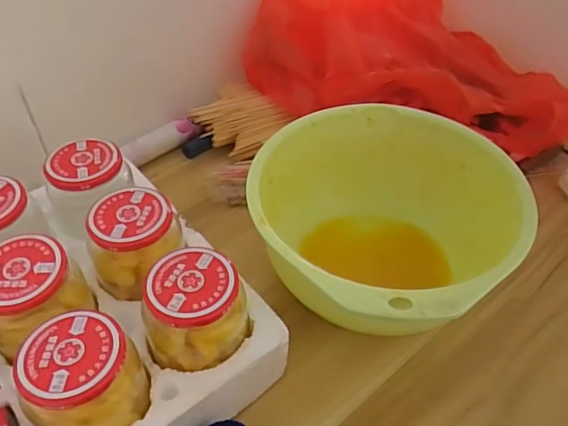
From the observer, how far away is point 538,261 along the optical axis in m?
0.565

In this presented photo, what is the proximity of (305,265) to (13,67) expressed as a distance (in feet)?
1.317

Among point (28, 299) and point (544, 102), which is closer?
point (28, 299)

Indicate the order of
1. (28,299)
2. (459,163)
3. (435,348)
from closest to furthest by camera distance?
(28,299) < (435,348) < (459,163)

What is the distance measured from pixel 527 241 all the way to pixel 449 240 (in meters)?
0.142

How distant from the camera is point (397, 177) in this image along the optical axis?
1.913 ft

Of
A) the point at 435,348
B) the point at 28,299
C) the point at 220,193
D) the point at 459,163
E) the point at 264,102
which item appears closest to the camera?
the point at 28,299

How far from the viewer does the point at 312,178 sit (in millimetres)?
576

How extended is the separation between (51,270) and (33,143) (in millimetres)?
247

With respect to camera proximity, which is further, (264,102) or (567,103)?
(264,102)

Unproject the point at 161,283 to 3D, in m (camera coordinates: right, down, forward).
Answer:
(-0.092, 0.053, 0.385)

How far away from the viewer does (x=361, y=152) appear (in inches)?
22.92

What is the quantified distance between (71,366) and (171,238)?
151mm

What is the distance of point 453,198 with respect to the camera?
1.811 ft

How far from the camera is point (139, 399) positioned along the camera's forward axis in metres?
0.384

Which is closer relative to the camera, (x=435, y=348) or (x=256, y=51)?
(x=435, y=348)

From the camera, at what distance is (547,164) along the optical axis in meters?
0.671

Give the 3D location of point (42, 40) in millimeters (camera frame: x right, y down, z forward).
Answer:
(-279, -199, 593)

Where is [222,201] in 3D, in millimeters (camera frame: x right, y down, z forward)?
(-74, -14, 621)

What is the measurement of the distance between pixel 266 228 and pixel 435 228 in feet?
0.757

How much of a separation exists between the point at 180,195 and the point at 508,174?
37.3 cm

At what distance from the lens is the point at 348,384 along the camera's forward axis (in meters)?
0.473

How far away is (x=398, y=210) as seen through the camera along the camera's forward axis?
593mm
